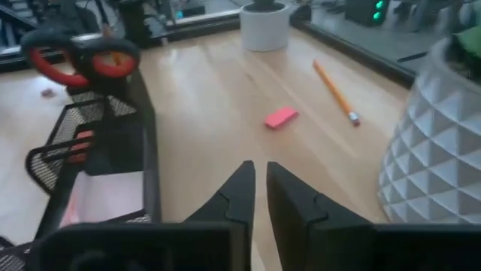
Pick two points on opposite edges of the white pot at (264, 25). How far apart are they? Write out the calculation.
True span ≈ 9.7 cm
Opposite edges: (240, 27), (289, 27)
Span in pixels = 289 - 240 = 49 px
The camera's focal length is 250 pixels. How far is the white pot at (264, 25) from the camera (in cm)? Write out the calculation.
Depth = focal length * true span / span in pixels = 250 * 9.7 / 49 = 49.5 cm
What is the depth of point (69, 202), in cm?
21.4
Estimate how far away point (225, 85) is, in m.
0.399
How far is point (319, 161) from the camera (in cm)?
25.7
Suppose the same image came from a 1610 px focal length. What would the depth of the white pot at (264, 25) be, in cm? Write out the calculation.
Depth = focal length * true span / span in pixels = 1610 * 9.7 / 49 = 318.7 cm
